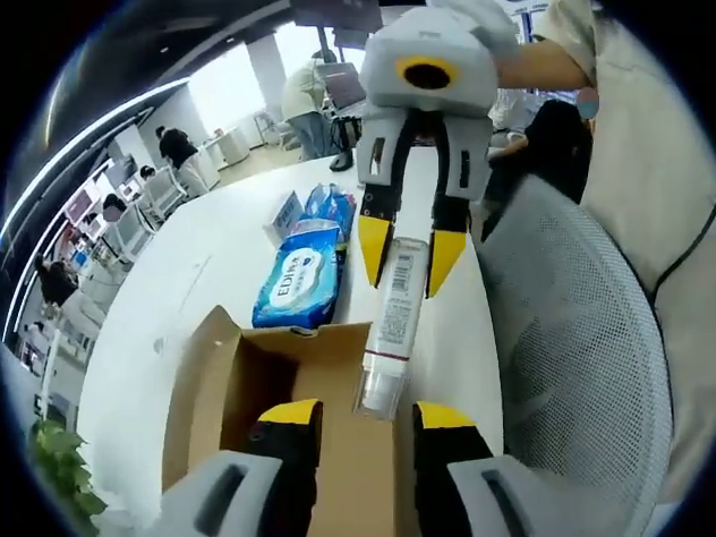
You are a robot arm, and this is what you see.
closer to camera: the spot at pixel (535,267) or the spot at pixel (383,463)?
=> the spot at pixel (383,463)
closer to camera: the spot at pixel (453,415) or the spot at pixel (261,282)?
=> the spot at pixel (453,415)
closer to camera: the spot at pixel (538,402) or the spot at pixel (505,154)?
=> the spot at pixel (538,402)
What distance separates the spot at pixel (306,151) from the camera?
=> 192.4 centimeters
